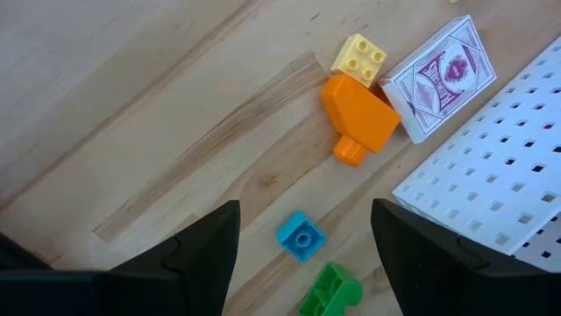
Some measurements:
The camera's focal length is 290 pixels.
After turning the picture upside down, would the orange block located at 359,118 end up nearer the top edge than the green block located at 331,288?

no

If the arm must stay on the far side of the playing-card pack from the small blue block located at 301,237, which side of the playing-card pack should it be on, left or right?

right

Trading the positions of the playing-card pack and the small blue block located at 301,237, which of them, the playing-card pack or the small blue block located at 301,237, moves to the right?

the small blue block

